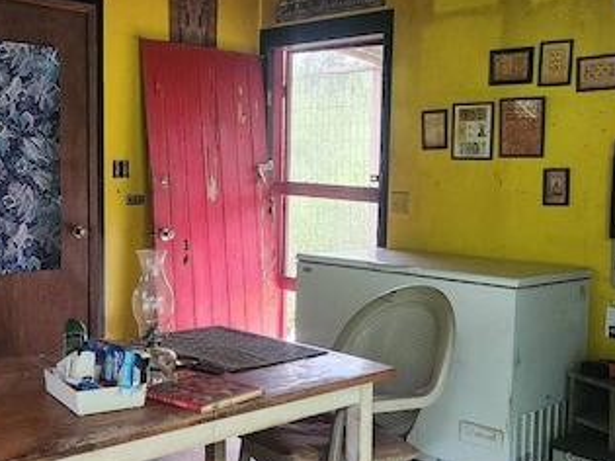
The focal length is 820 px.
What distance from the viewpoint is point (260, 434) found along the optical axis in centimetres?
232

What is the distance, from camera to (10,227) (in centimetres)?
389

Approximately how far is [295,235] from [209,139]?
0.80 meters

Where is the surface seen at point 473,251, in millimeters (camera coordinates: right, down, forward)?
(787, 98, 3919)

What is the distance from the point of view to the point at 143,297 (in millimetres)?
1979

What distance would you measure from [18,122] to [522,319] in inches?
97.2

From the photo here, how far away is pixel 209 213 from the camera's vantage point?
452cm

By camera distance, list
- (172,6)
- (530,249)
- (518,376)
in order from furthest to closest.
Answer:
(172,6) → (530,249) → (518,376)

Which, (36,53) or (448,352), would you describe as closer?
(448,352)

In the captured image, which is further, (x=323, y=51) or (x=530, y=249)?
(x=323, y=51)

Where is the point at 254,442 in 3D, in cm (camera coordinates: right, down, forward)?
(-15, 60, 233)

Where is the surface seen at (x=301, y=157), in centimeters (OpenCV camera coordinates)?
(-4, -43, 480)

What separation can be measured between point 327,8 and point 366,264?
166 centimetres

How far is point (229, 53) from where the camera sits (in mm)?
4641

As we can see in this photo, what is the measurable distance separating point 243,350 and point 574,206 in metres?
1.93

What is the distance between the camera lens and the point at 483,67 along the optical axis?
3846 millimetres

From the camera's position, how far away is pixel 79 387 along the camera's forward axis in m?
1.67

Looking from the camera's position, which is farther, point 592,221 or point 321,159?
point 321,159

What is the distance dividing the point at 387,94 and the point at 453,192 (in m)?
0.65

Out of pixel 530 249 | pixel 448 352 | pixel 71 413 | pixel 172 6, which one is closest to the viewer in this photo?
pixel 71 413

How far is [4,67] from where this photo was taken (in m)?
3.82

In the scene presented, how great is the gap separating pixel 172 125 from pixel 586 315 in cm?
227

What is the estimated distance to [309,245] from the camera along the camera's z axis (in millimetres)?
4845
